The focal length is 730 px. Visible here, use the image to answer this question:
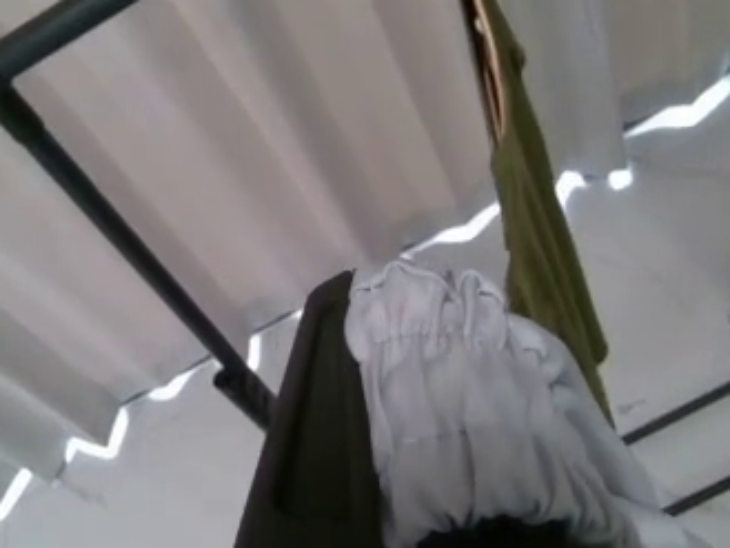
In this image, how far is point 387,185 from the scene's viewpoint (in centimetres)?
154.7

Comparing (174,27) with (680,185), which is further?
(680,185)

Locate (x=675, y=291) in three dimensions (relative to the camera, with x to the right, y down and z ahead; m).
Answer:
(0.603, 0.038, 1.448)

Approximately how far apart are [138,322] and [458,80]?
0.842 metres

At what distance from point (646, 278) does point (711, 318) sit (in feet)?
0.490

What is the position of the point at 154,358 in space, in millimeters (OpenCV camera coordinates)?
(-491, 199, 1635)

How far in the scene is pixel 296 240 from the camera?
1.531m

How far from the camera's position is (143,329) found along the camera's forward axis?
61.67 inches

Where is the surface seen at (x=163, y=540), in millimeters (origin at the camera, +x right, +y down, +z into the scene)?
(-441, 585, 1506)

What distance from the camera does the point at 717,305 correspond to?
1.400 m

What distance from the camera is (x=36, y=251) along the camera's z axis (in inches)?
52.47

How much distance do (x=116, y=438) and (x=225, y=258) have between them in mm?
595

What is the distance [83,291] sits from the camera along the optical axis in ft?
4.707

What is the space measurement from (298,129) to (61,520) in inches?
42.87

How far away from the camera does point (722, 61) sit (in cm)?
159.3

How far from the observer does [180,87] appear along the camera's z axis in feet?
3.945

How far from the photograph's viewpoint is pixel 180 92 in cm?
120.9

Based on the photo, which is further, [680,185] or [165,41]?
[680,185]

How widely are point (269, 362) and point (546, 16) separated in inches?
36.49

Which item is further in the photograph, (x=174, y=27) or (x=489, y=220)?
(x=489, y=220)

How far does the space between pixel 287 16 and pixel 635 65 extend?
0.748 meters
